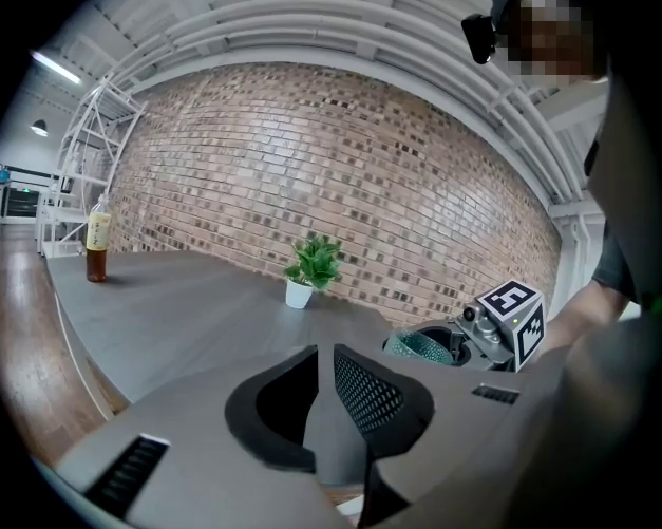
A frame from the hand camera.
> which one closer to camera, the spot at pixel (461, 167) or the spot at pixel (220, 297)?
The spot at pixel (220, 297)
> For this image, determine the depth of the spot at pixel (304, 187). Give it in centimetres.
81.8 centimeters
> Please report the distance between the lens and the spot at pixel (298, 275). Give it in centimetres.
56.2 centimeters
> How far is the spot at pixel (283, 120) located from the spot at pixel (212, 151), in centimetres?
49.7 centimeters
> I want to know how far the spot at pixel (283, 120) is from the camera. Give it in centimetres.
76.2 centimeters
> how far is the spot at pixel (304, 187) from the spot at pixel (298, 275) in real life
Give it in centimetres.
52.9 centimeters
